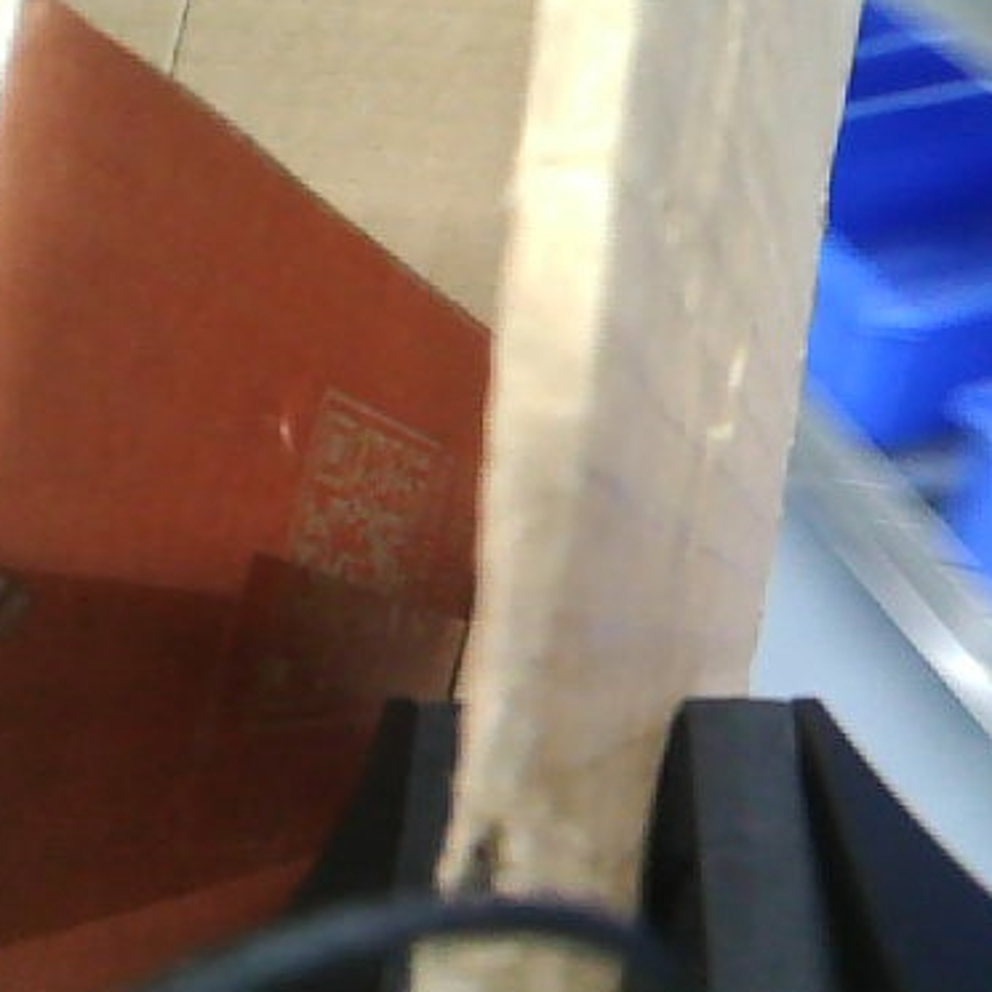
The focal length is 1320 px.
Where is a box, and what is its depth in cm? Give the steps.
Location: (153, 502)
Opposite edges: (117, 46), (117, 990)
Apparent span = 990 - 46 = 944 px
Physical span: about 12.7 cm
Depth = focal length * physical span / apparent span = 1320 * 12.7 / 944 = 17.8 cm
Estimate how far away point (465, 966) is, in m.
0.076
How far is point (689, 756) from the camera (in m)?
0.102
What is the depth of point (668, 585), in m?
0.112
